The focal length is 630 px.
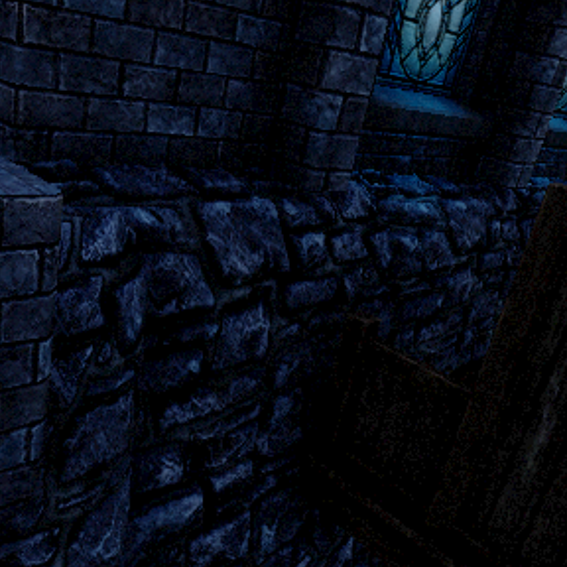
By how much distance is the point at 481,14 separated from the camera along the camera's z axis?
5.74 metres

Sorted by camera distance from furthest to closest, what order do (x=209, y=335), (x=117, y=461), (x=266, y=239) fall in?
(x=266, y=239) → (x=209, y=335) → (x=117, y=461)

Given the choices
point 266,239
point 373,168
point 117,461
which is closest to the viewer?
point 117,461

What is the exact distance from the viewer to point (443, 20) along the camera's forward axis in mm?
5409

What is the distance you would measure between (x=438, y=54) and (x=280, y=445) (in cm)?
355

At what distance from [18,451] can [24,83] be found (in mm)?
1753

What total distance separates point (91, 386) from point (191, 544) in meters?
1.63

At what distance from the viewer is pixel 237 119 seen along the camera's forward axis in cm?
409

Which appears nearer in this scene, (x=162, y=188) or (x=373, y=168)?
(x=162, y=188)

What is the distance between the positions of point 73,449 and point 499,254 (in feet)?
16.2

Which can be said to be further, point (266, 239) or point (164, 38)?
point (266, 239)

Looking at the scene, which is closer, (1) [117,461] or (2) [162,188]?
(1) [117,461]

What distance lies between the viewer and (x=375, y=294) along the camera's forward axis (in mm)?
4787

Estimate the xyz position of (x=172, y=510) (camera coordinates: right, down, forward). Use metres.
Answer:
(-0.65, 1.31, 3.53)

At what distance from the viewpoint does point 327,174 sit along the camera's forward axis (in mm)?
4257

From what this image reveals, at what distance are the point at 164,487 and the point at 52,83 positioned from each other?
2.23 m

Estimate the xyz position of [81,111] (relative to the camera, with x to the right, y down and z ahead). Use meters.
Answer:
(-1.06, -0.90, 3.30)

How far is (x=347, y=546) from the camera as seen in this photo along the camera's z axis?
5.37 m

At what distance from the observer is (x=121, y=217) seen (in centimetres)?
314

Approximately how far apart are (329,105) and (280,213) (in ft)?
2.41

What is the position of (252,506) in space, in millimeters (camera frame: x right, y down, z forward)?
(-218, 1546, 4260)

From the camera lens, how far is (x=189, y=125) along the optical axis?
3836mm

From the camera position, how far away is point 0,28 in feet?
10.0
